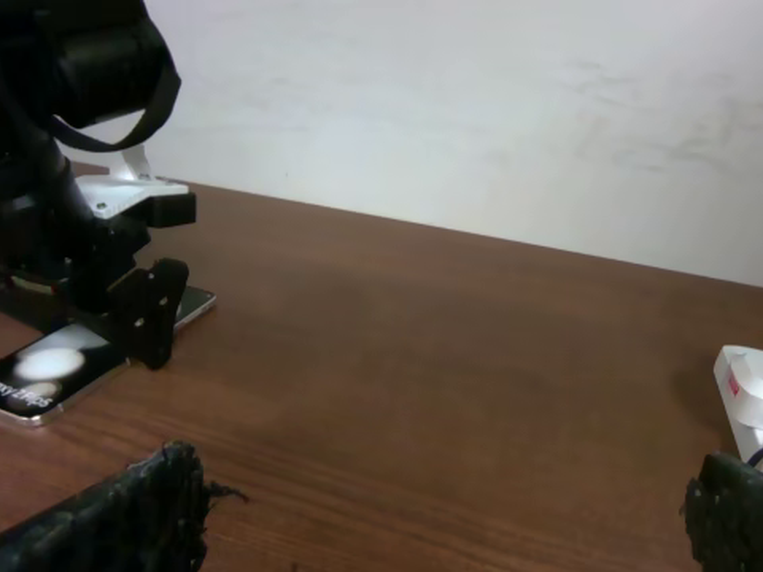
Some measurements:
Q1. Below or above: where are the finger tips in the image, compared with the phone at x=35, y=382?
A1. below

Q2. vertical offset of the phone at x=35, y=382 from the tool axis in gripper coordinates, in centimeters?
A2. down 12.8

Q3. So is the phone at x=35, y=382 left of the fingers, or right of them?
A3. left

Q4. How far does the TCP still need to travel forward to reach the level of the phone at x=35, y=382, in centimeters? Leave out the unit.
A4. 20.6

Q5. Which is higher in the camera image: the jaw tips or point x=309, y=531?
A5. the jaw tips

